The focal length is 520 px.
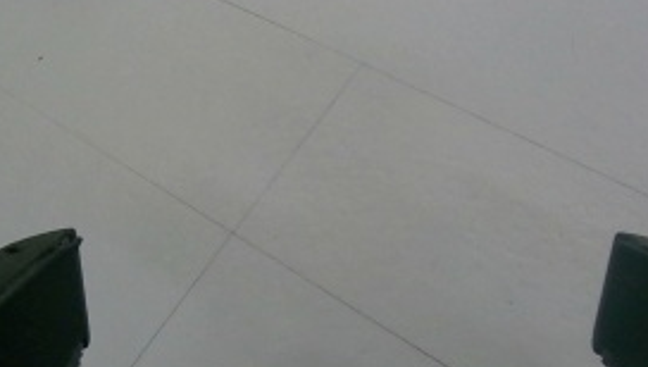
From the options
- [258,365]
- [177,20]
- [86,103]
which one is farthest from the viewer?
[177,20]

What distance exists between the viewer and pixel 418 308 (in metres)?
0.178

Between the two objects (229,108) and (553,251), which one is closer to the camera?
(553,251)

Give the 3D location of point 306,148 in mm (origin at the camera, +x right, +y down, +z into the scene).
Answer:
(-8, -13, 208)

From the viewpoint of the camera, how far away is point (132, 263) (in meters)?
0.187

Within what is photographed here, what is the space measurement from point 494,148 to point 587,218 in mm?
41

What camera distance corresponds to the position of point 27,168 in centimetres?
20.7

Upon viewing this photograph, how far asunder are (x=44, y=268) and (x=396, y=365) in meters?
0.124

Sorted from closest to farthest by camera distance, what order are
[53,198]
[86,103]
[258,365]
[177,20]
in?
[258,365], [53,198], [86,103], [177,20]

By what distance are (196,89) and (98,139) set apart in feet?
0.151

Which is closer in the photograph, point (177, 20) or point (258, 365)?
point (258, 365)

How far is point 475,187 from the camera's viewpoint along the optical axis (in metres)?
0.199

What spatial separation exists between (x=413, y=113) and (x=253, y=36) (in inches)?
3.15

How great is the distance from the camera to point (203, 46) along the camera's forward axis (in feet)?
0.767

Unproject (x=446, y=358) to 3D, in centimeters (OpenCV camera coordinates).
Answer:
(4.0, 5.8, 17.0)

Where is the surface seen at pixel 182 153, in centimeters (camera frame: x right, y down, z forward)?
(-5.8, -1.2, 20.8)

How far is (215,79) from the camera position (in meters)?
0.225

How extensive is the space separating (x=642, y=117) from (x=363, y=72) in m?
0.110

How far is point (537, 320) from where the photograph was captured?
175 mm

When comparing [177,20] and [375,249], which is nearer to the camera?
[375,249]

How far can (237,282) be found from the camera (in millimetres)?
183

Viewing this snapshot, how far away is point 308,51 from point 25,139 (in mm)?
127

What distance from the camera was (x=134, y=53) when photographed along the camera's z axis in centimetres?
23.3
